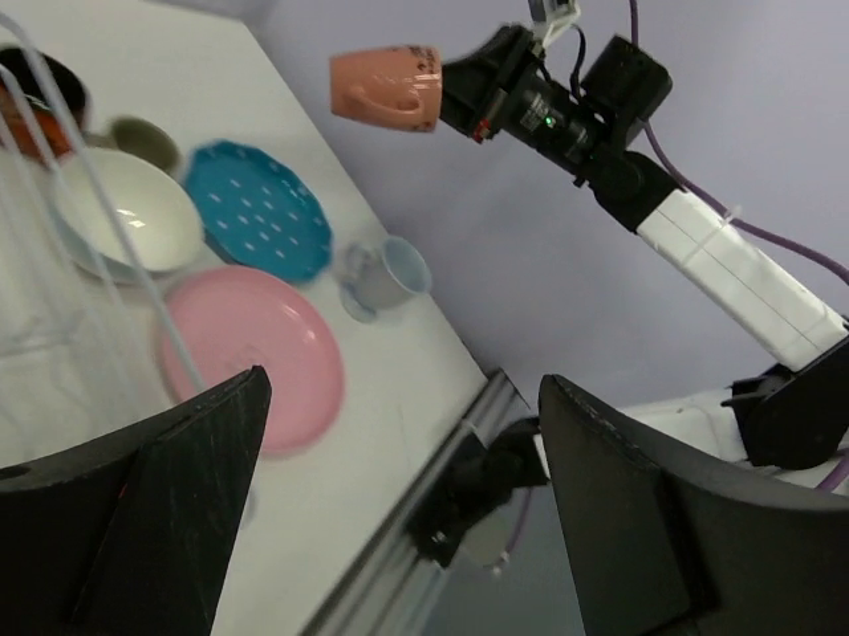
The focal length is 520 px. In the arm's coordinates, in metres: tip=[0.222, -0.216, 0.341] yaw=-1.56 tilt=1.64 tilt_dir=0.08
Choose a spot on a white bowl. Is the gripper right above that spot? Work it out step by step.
White bowl: at (157, 215)
Spot straight below the gripper: (43, 615)
Gap right in the image ≈ -0.072 m (measured parallel to the ground, though from here the point appears right of the landing spot)
Gap up in the image ≈ 0.311 m
Image right, in the arm's axes = (cos(yaw), sin(yaw)) = (cos(-1.56), sin(-1.56)) = (0.011, -1.000)
Image up, in the arm's axes = (-sin(yaw), cos(yaw)) = (1.000, 0.011)
Move = gap right × image right + gap up × image up = -0.072 × (0.011, -1.000) + 0.311 × (1.000, 0.011) = (0.310, 0.075) m
Target = tip + move = (0.222, -0.216) + (0.310, 0.075) = (0.532, -0.141) m
Length of the move = √(0.310² + 0.075²) = 0.319 m
Lined up (within 0.02 m)? 0.319 ≥ 0.02, so no
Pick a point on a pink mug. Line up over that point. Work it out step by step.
Pink mug: at (381, 86)
Spot straight below the gripper: (43, 615)
Gap right in the image ≈ 0.006 m
Gap up in the image ≈ 0.329 m
Image right, in the arm's axes = (cos(yaw), sin(yaw)) = (cos(-1.56), sin(-1.56)) = (0.011, -1.000)
Image up, in the arm's axes = (-sin(yaw), cos(yaw)) = (1.000, 0.011)
Move = gap right × image right + gap up × image up = 0.006 × (0.011, -1.000) + 0.329 × (1.000, 0.011) = (0.329, -0.002) m
Target = tip + move = (0.222, -0.216) + (0.329, -0.002) = (0.551, -0.218) m
Length of the move = √(0.329² + (-0.002)²) = 0.329 m
Already lined up (within 0.02 m)? 0.329 ≥ 0.02, so no
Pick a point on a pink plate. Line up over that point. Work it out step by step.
Pink plate: at (240, 318)
Spot straight below the gripper: (43, 615)
Gap right in the image ≈ 0.045 m
Gap up in the image ≈ 0.282 m
Image right, in the arm's axes = (cos(yaw), sin(yaw)) = (cos(-1.56), sin(-1.56)) = (0.011, -1.000)
Image up, in the arm's axes = (-sin(yaw), cos(yaw)) = (1.000, 0.011)
Move = gap right × image right + gap up × image up = 0.045 × (0.011, -1.000) + 0.282 × (1.000, 0.011) = (0.282, -0.042) m
Target = tip + move = (0.222, -0.216) + (0.282, -0.042) = (0.504, -0.258) m
Length of the move = √(0.282² + (-0.042)²) = 0.285 m
Already lined up (within 0.02 m)? 0.285 ≥ 0.02, so no
